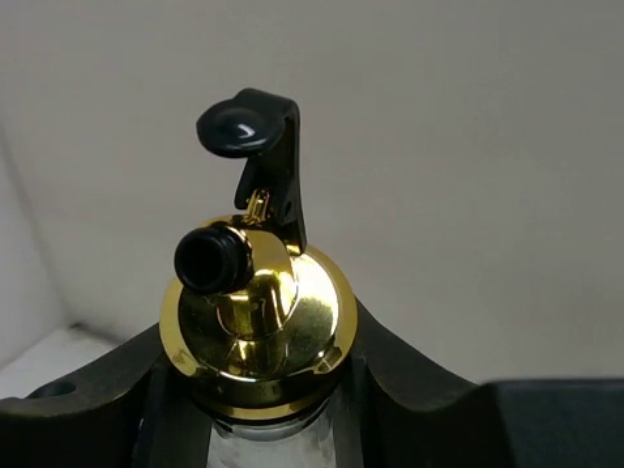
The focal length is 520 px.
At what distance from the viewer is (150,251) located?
737mm

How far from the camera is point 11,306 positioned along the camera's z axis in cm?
83.3

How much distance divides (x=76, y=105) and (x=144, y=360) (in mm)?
673

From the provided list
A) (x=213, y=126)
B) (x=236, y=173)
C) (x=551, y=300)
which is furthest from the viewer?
(x=236, y=173)

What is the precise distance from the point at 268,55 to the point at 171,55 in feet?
0.41

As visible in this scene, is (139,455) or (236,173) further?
(236,173)

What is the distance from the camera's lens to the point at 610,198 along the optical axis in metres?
0.44

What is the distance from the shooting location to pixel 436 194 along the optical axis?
19.95 inches

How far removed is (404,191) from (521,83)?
14.7cm

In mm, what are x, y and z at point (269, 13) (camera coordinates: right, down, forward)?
(-41, -214, 495)

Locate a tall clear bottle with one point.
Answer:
(257, 467)

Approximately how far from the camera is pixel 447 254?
1.749 feet

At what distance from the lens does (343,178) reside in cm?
54.3

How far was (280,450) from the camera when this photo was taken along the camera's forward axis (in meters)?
0.12

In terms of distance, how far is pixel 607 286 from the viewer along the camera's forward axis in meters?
0.48

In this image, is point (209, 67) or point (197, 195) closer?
point (209, 67)

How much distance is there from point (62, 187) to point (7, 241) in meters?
0.15

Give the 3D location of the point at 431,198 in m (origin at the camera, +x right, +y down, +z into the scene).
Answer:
(0.117, -0.036, 0.512)
